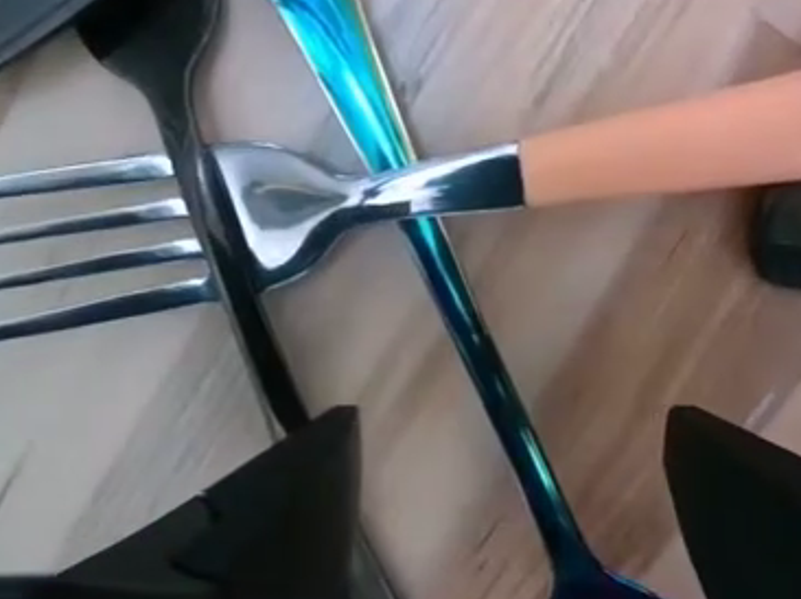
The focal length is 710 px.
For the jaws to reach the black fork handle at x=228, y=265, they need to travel 5 cm left, 2 cm up and 2 cm forward.
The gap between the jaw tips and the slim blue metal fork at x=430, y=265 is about 3 cm.
